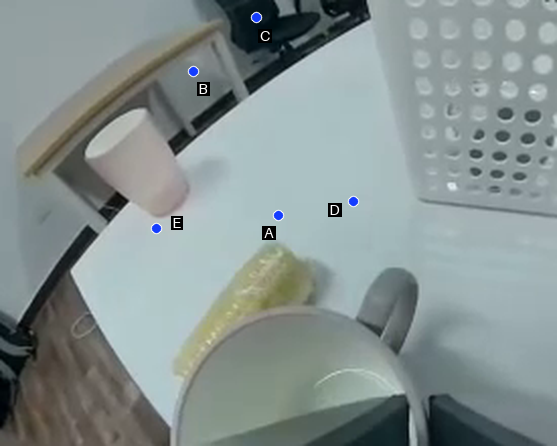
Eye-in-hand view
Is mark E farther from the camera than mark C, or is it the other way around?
Mark C

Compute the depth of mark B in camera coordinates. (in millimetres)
2386 millimetres

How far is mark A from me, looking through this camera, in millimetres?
287 millimetres

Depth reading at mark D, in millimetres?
259 millimetres

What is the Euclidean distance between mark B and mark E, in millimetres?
2381 millimetres

